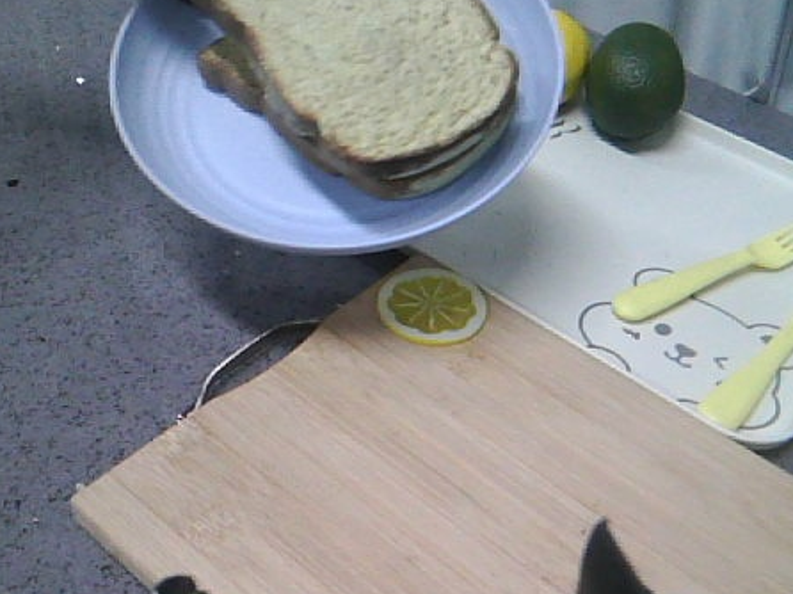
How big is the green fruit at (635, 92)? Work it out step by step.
True size ≈ 7.5 cm
Opposite edges: (635, 24), (635, 137)
Apparent size = 137 − 24 = 113 px
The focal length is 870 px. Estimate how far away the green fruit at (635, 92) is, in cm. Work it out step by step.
Distance = focal length × true size / apparent size = 870 × 7.5 / 113 = 57.7 cm
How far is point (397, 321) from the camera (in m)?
0.457
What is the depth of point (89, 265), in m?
0.493
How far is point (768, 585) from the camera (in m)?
0.373
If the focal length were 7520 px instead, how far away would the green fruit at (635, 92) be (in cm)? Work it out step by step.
Distance = focal length × true size / apparent size = 7520 × 7.5 / 113 = 499.1 cm
